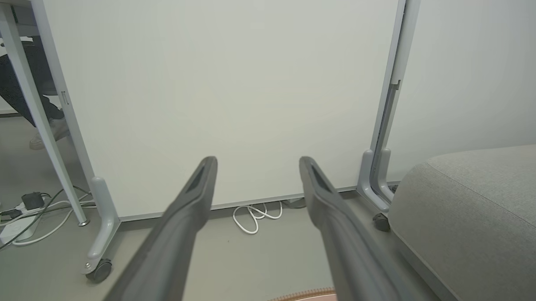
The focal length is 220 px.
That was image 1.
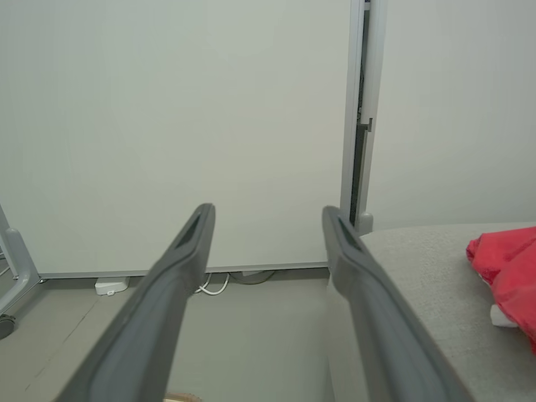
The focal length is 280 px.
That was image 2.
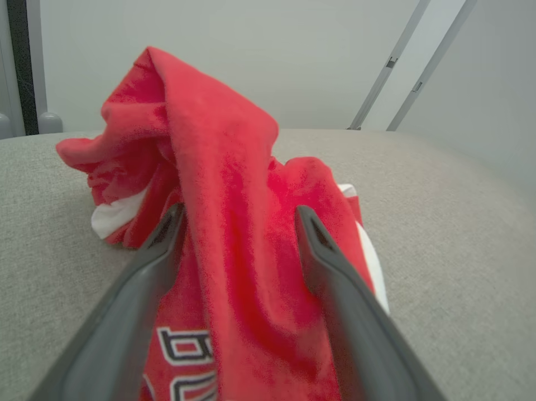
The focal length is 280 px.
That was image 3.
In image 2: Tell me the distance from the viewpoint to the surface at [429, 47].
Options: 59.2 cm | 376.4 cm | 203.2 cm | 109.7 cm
59.2 cm
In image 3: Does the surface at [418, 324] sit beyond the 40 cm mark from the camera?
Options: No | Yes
No
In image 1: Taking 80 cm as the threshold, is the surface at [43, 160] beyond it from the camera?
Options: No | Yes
Yes
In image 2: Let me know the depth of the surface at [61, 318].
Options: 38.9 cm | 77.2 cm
77.2 cm
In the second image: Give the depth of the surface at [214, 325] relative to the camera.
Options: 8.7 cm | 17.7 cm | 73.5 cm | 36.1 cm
73.5 cm
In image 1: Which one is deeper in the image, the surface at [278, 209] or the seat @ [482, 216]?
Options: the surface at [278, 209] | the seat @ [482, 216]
the surface at [278, 209]
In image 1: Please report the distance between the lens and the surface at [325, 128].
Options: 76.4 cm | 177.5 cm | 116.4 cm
76.4 cm
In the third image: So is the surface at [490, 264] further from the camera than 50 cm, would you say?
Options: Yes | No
No
